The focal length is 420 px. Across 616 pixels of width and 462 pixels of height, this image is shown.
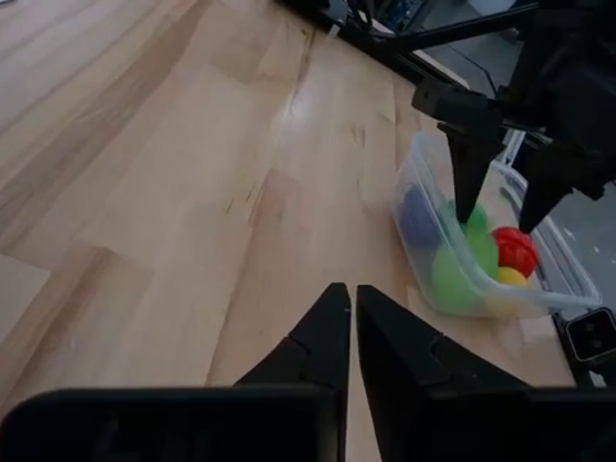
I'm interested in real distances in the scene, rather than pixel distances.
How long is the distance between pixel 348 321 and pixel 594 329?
0.412m

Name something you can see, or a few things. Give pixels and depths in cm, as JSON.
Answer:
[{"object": "tabletop", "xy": [159, 167], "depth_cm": 29.4}]

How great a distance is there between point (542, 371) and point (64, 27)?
19.79 inches

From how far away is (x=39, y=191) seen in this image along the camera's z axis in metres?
0.238

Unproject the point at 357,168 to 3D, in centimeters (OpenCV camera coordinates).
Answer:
(5.1, -6.4, 42.6)

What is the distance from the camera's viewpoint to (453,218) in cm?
31.1

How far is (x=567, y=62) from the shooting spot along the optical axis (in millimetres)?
265

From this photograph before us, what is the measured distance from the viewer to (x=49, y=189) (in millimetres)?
242

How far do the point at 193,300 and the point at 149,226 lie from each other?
5.7 cm

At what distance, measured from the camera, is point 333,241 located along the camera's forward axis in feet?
1.107

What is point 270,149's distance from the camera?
37.3 cm

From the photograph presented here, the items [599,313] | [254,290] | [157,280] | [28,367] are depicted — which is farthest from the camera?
[599,313]

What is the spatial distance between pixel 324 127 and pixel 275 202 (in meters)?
0.148

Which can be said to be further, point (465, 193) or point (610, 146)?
point (465, 193)

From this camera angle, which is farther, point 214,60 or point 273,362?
point 214,60

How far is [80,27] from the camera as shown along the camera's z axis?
13.64 inches

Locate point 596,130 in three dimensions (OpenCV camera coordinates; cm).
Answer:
(17.7, -6.2, 25.1)

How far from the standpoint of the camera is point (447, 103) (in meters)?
0.271
